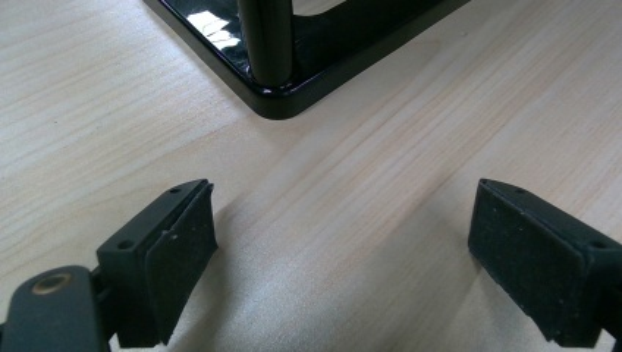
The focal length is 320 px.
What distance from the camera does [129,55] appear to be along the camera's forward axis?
0.14 metres

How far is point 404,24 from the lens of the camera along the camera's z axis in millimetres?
136

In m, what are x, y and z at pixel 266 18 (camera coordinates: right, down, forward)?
(-0.014, -0.047, 0.095)

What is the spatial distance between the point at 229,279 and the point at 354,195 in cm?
4.9

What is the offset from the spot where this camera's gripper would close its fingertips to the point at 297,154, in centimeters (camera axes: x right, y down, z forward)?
(-1.5, -1.5, 0.4)

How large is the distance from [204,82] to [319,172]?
0.06m

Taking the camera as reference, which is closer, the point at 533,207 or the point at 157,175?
the point at 533,207

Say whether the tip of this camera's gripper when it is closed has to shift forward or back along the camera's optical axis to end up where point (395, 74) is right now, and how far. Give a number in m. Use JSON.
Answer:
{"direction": "forward", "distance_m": 0.023}

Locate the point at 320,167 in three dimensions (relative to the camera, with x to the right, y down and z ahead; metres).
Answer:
(0.003, -0.003, 0.115)

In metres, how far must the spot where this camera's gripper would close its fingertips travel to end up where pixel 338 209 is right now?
0.007

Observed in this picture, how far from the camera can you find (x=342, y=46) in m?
0.13

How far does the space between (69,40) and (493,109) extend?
0.19 meters

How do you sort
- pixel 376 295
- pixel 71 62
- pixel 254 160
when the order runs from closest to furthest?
pixel 376 295, pixel 254 160, pixel 71 62

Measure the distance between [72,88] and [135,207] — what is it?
66mm

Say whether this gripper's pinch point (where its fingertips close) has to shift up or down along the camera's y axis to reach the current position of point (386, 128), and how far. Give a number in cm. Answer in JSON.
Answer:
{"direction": "up", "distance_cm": 2.6}

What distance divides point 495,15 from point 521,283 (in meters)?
0.14

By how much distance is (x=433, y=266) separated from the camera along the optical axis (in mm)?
99

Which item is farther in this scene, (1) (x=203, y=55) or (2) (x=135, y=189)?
(1) (x=203, y=55)

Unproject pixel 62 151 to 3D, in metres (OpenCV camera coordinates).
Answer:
(-0.093, -0.009, 0.117)

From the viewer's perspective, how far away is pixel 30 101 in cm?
12.8

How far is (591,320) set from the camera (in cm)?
6.1

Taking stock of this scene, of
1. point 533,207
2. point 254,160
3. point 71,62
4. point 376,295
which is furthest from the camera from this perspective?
point 71,62

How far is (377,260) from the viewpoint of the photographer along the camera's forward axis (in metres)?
0.10

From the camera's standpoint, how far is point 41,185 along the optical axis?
0.363ft

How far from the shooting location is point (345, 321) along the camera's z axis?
9.2cm

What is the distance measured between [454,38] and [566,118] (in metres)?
0.06

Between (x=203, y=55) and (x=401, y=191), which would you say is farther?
(x=203, y=55)
